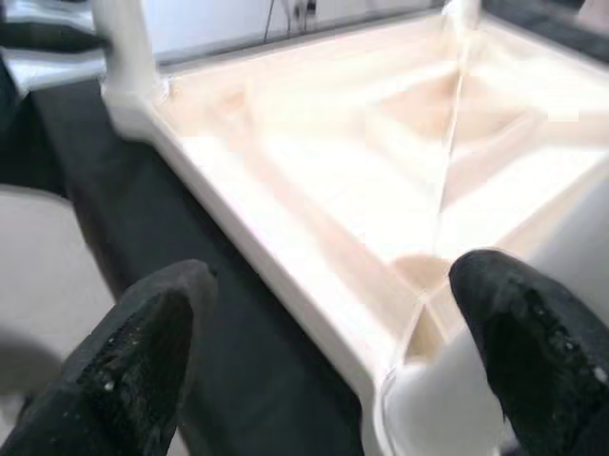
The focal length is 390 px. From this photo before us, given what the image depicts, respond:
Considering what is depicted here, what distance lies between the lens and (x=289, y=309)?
20.9 cm

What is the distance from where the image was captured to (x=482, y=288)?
8.4cm

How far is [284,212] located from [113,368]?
0.17 metres

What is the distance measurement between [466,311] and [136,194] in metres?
0.24

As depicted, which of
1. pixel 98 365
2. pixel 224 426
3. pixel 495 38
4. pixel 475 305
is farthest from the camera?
pixel 495 38

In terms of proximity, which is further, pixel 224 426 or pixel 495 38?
pixel 495 38

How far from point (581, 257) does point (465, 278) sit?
2.4 centimetres

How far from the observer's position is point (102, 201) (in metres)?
0.26

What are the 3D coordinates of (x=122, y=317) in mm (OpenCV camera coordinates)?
(-33, 17, 69)

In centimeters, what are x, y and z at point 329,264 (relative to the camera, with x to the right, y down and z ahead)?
(1.3, 2.1, 20.1)

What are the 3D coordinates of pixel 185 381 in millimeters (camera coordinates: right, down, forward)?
(-26, 34, 83)

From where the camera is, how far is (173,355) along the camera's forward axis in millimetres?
77

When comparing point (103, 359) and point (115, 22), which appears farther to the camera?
point (115, 22)

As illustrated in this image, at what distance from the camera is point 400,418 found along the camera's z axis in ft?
0.49

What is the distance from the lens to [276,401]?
18.3 centimetres

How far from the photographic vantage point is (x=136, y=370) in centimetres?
6.4

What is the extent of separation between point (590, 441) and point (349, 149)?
22.3 cm

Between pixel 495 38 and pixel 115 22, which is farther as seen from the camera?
pixel 495 38

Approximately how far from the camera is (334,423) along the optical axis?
0.18 metres

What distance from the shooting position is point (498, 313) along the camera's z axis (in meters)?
0.08

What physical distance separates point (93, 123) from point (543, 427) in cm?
34.1

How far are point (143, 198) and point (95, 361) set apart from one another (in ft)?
0.73

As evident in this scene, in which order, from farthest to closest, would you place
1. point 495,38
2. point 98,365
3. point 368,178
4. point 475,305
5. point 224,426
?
point 495,38 > point 368,178 > point 224,426 > point 475,305 > point 98,365
